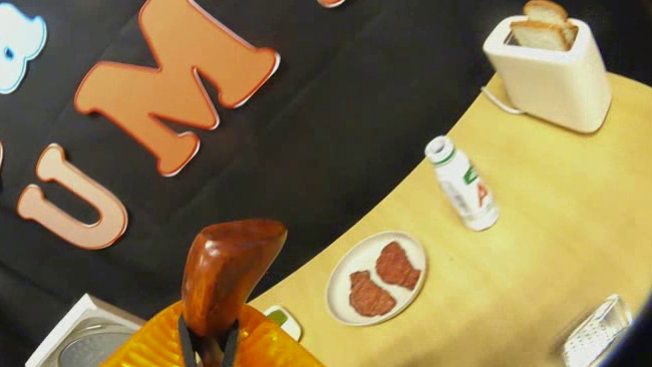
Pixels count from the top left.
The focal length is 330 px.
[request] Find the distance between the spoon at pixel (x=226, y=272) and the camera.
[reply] 3.3 inches
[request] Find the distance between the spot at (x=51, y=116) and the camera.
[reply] 20.1 inches
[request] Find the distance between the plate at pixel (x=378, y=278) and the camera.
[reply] 22.9 inches
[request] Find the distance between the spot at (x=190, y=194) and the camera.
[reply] 27.1 inches
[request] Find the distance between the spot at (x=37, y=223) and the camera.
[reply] 24.9 inches
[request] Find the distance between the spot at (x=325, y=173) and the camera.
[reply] 29.5 inches
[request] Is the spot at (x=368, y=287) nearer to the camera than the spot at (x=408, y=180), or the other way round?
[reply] The spot at (x=368, y=287)
